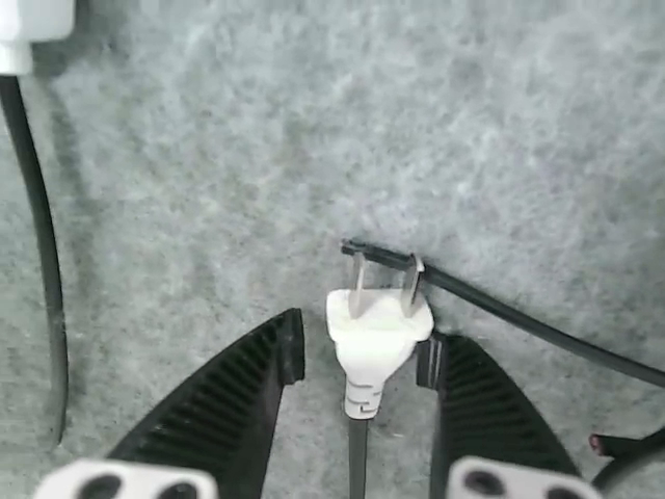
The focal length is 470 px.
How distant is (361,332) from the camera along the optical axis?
0.382 ft

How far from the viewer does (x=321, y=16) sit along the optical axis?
9.4 centimetres

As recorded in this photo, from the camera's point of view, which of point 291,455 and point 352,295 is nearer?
point 352,295

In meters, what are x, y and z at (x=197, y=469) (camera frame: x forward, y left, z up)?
(0.080, 0.024, -0.037)

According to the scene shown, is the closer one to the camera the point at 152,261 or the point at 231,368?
the point at 231,368

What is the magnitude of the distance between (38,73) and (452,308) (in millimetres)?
114

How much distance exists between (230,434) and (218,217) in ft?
0.174

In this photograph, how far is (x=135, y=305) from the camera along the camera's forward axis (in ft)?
0.444

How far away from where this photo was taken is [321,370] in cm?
13.6

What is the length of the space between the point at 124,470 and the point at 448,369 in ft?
0.216

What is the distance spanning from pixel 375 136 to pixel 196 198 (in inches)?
1.86

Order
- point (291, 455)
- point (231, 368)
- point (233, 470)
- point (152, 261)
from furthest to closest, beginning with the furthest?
point (291, 455)
point (152, 261)
point (231, 368)
point (233, 470)

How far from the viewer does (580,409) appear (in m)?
0.125

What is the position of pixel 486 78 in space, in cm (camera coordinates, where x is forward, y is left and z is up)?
(9.4, -2.9, 3.4)

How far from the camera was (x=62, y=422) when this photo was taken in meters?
0.163

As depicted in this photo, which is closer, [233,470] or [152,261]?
[233,470]

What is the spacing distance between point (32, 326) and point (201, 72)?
100 millimetres

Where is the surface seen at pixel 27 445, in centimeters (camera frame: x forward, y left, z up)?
(17.4, 11.7, -7.3)

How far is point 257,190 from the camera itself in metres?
0.113

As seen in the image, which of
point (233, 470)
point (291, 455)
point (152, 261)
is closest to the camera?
point (233, 470)

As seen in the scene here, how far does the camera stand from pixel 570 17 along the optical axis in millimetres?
88

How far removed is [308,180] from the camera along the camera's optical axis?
4.33 inches

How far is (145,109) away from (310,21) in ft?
0.143
